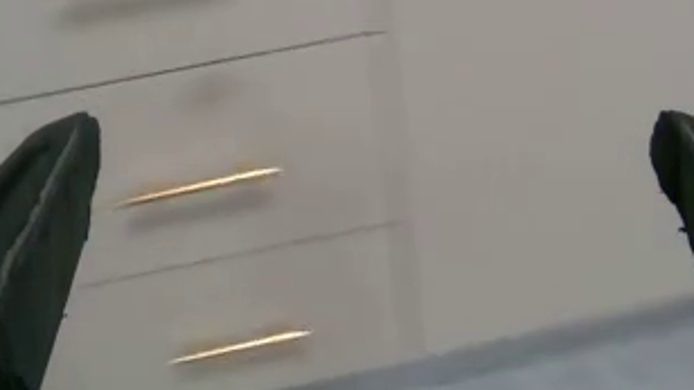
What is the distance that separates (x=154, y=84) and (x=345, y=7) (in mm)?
183

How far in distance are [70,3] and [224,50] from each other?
13.3 cm

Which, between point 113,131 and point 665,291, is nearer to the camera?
point 113,131

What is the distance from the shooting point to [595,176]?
0.84 m

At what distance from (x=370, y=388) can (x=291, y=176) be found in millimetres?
352

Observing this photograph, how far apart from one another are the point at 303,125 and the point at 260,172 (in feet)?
0.21

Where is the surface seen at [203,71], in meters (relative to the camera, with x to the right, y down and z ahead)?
(-0.127, -0.111, 0.647)

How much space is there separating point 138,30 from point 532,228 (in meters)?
0.49

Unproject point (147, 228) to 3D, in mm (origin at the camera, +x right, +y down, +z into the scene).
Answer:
(-199, 33, 731)

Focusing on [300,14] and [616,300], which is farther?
[616,300]

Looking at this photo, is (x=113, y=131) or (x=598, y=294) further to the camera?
(x=598, y=294)

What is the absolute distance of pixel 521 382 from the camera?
938mm

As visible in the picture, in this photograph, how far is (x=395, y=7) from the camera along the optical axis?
0.65 metres

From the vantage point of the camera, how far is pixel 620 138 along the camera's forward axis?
0.81 metres

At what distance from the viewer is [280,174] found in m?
0.73

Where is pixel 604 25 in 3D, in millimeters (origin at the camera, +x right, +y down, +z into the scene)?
(253, -166, 718)

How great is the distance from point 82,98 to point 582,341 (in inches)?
27.09

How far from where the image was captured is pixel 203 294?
796 millimetres

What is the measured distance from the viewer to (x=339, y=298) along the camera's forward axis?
0.84 m

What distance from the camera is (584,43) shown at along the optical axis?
0.73 meters

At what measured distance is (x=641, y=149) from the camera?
835 mm
